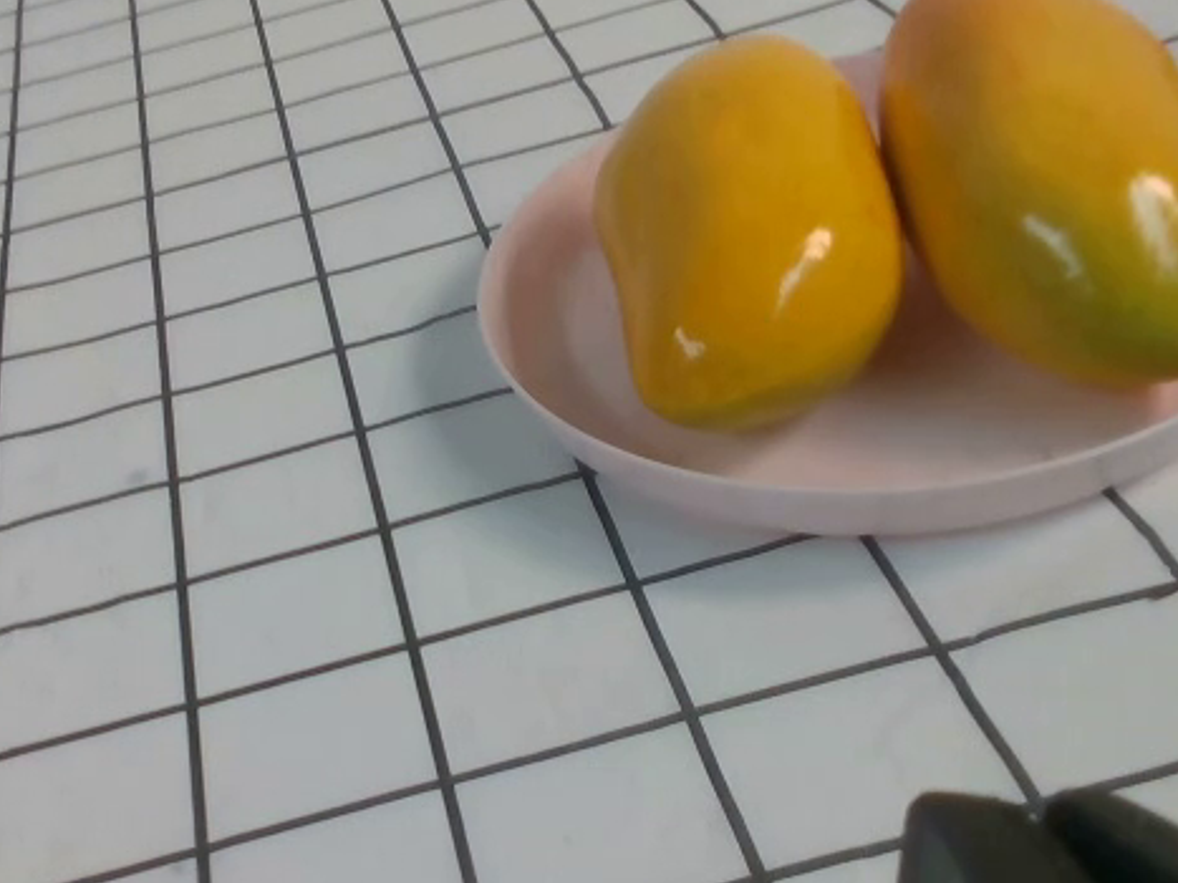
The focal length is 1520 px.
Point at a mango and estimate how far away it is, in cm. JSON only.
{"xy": [740, 198], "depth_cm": 31.7}
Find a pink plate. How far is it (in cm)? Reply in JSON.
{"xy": [972, 440], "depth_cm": 32.8}
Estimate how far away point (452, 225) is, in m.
0.448
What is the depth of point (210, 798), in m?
0.302
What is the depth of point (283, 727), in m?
0.312
